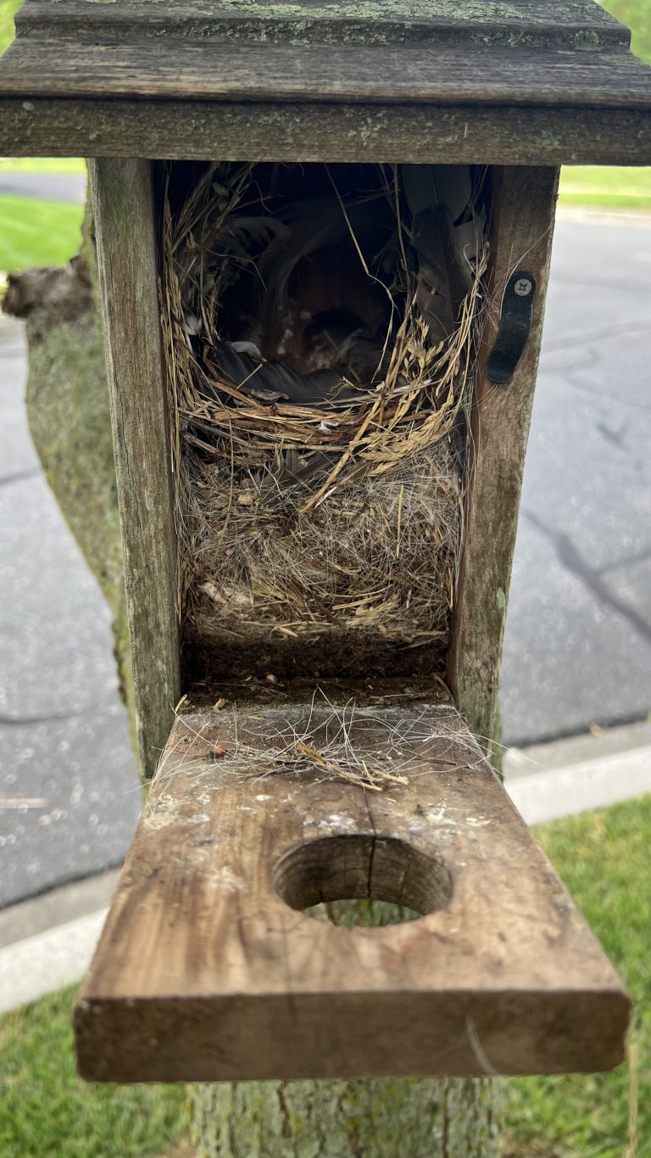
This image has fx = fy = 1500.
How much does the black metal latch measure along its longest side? Around 4.0 cm, longest side.
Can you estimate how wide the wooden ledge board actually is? Close to 13.5 cm.
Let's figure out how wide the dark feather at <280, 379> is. 1.5 cm wide.
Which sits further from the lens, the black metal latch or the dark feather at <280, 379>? The dark feather is farther.
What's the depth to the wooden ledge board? It's about 40.2 cm away.
